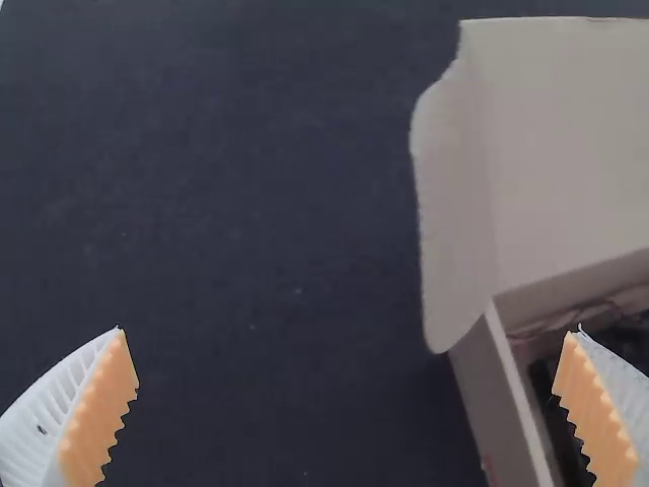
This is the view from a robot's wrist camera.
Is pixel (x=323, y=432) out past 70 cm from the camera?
No
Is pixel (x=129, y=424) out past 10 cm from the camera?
Yes
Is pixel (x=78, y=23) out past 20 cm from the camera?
Yes
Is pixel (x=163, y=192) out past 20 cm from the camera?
Yes
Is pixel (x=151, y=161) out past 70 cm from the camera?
No
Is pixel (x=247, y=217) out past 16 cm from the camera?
Yes
